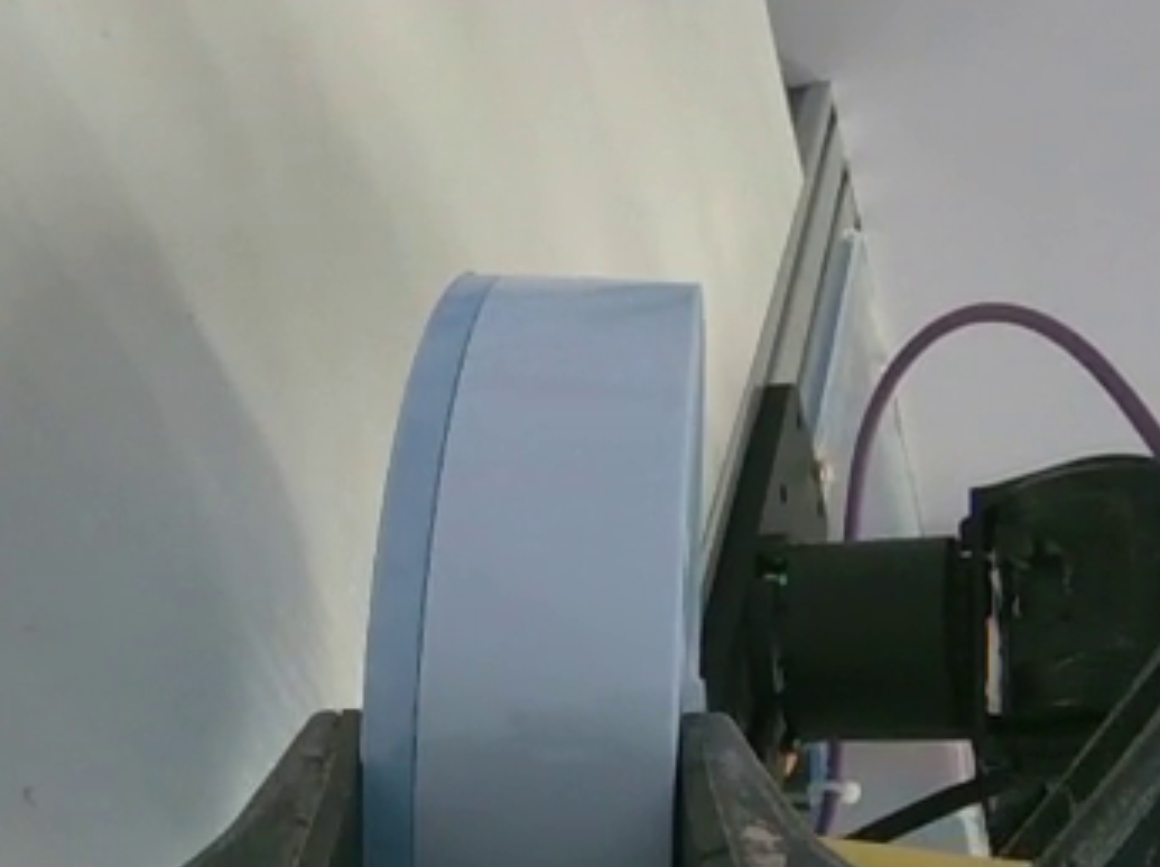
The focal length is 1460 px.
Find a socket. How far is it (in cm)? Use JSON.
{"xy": [543, 683], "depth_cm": 12.3}
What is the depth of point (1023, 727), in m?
0.392
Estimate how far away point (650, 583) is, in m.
0.126
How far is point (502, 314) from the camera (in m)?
0.143
